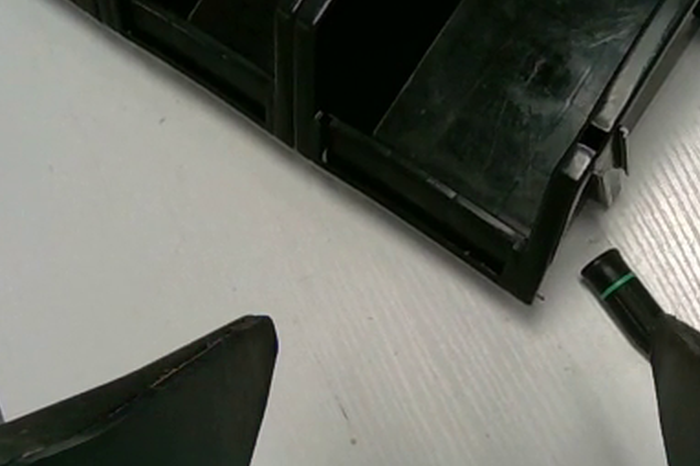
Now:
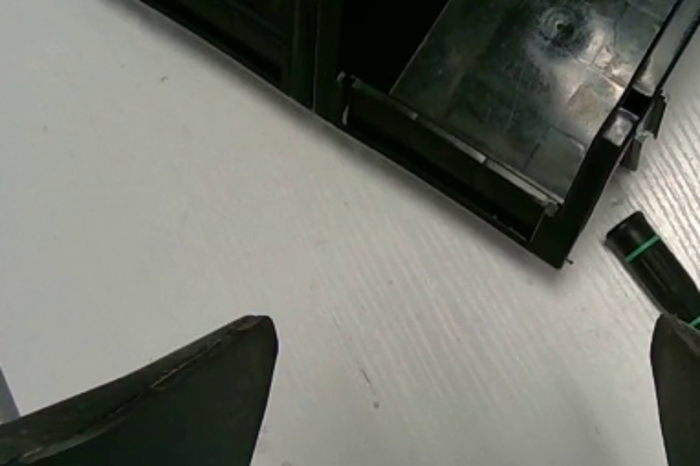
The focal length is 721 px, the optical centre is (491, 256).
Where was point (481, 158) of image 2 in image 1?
[451, 194]
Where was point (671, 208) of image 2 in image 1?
[649, 245]
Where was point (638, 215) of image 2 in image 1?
[613, 252]
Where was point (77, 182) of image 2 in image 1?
[78, 219]
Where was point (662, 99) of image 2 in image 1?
[621, 134]
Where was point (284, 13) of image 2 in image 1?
[277, 57]
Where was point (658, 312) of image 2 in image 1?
[635, 349]
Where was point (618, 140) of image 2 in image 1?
[576, 174]
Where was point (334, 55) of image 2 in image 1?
[311, 95]
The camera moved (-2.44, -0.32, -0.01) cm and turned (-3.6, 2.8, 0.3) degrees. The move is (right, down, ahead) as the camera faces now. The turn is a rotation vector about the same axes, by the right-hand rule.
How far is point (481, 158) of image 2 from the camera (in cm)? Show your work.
In image 1: (451, 194)
Lens distortion: small
Corrected for the turn = (451, 194) rotated by (3.6, -2.8, -0.3) degrees = (415, 148)
Disparity in x = 415 - 481 = -66 px
Pixels from centre = 415 - 491 = -76 px
Depth = (focal length * move right - pixels from centre * move ahead) / disparity = (721 * (-2.44) - (-76) * (-0.01)) / (-66) = (-1759.24 - 0.76) / (-66) = -1760 / (-66) = 26.7 cm
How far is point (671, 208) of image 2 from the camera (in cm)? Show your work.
In image 1: (649, 245)
Lens distortion: small
Corrected for the turn = (649, 245) rotated by (3.6, -2.8, -0.3) degrees = (613, 199)
Disparity in x = 613 - 671 = -58 px
Pixels from centre = 613 - 491 = 122 px
Depth = (focal length * move right - pixels from centre * move ahead) / disparity = (721 * (-2.44) - 122 * (-0.01)) / (-58) = (-1759.24 - (-1.22)) / (-58) = -1758.02 / (-58) = 30.3 cm
